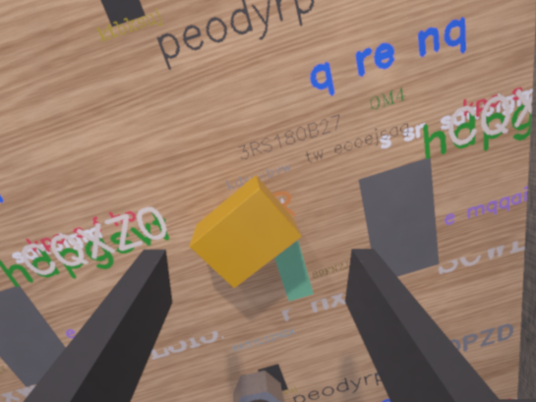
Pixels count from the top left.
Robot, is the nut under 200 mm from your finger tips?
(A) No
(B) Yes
B
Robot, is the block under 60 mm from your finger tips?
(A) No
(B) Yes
B
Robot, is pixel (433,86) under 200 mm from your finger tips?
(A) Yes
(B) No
A
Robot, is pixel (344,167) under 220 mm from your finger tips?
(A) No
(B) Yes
B
